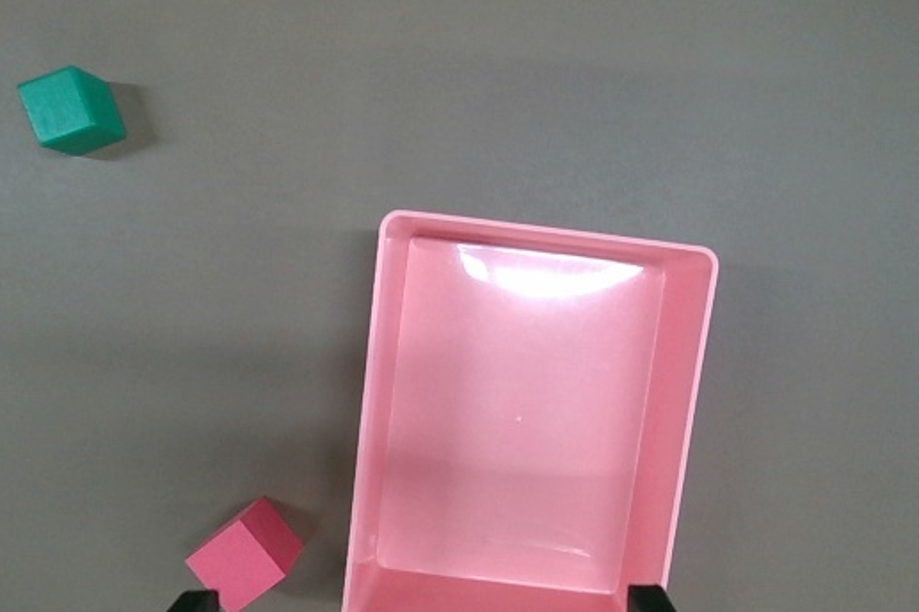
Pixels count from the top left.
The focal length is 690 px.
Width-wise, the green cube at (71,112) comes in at 65 millimetres.
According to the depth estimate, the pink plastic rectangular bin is 587 millimetres from the camera.
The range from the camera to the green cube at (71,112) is 528 millimetres.
